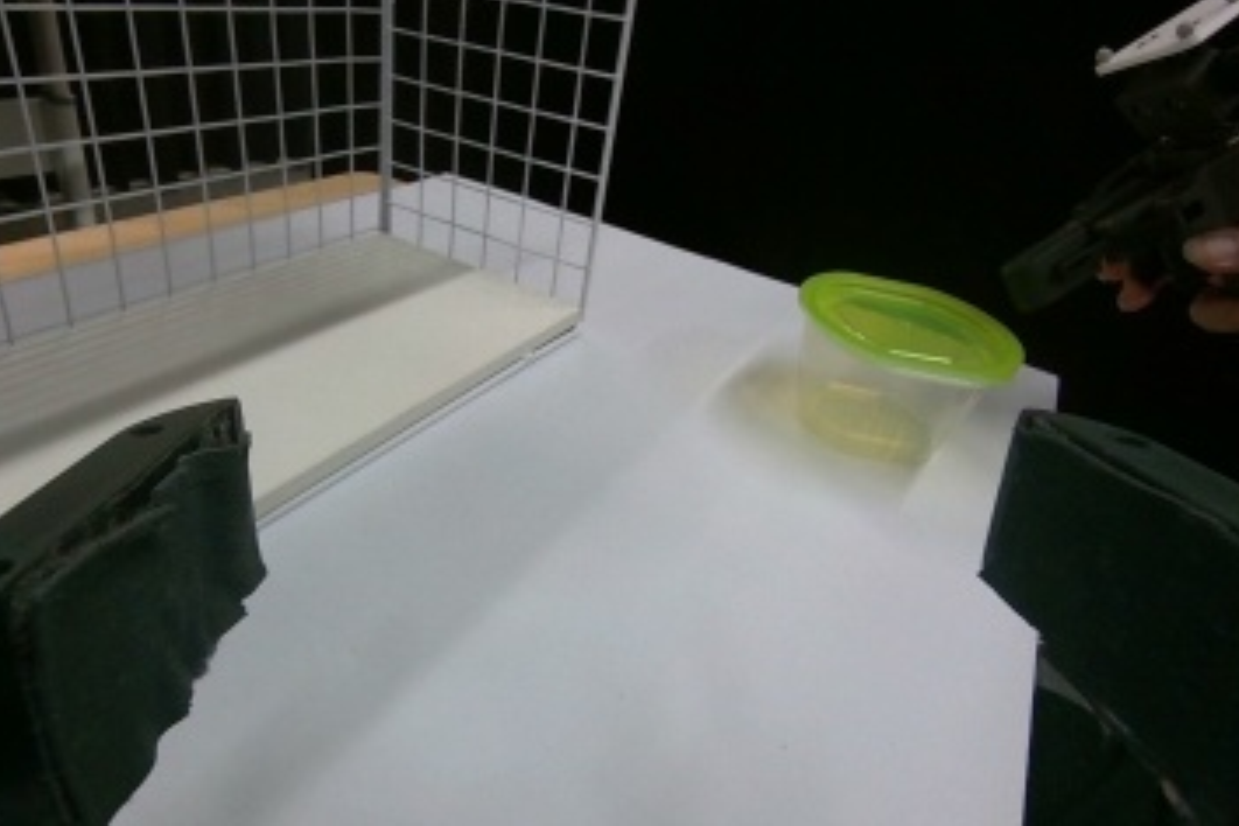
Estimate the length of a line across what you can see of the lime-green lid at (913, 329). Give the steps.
Physical span ≈ 9.8 cm
Opposite edges: (802, 301), (1020, 356)
Span in pixels = sqrt((1020 - 802)^2 + (356 - 301)^2) = 225 px
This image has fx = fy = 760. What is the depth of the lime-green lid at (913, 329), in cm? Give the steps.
Distance = focal length * physical span / span in pixels = 760 * 9.8 / 225 = 33.1 cm
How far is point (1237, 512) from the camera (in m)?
0.066
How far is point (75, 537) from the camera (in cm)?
6.4
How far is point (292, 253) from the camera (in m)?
0.475
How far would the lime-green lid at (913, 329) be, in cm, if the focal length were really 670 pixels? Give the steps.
Distance = focal length * physical span / span in pixels = 670 * 9.8 / 225 = 29.2 cm
